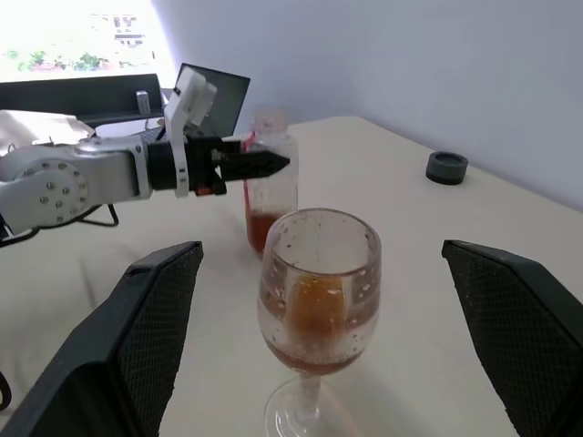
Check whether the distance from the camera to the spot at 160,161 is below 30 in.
Yes.
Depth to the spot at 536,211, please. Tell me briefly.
Approximately 22.9 in.
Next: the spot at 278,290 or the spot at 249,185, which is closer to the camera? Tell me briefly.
It's the spot at 278,290.
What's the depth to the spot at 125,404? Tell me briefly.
About 2.4 in from the camera.
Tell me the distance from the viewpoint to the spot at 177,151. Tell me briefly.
Looks like 13.0 in.
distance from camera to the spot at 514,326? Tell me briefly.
Its depth is about 2.8 in.
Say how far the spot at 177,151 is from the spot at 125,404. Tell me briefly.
Looks like 11.6 in.
